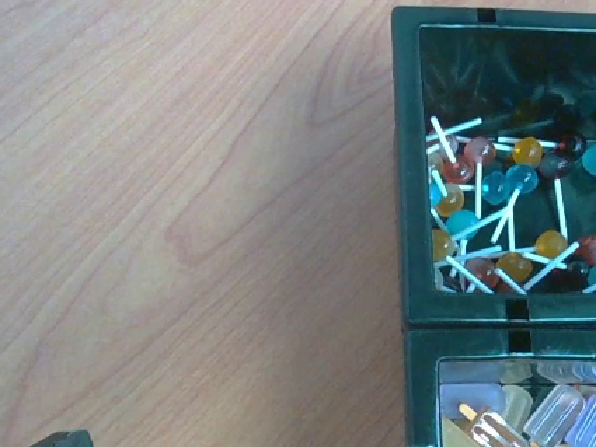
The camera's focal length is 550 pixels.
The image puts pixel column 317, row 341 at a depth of 23.8 cm.
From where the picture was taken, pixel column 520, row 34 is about 20.4 cm away.
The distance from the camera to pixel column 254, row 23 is 30.2 cm.
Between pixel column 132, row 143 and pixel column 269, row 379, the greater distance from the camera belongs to pixel column 132, row 143.
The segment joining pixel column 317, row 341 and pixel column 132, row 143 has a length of 13.2 cm.
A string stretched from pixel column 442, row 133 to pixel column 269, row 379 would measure 13.1 cm.
